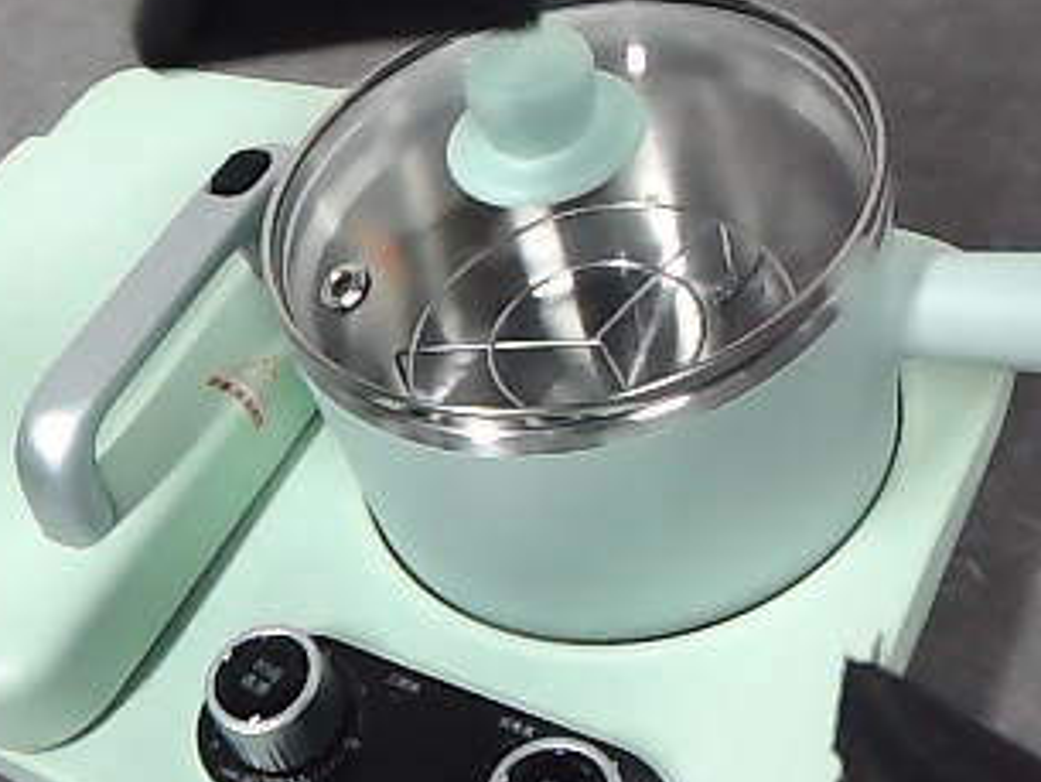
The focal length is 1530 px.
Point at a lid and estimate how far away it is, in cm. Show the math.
Position in the image: (558, 233)
Edge pixels: (285, 310), (877, 122)
Size in pixels = sqrt((877 - 285)**2 + (310 - 122)**2) = 621 px
Physical size ~ 15.1 cm
Distance from the camera = focal length * physical size / size in pixels = 1530 * 15.1 / 621 = 37.2 cm
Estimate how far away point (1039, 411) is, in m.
0.47
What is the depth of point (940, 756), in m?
0.10
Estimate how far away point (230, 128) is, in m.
0.55
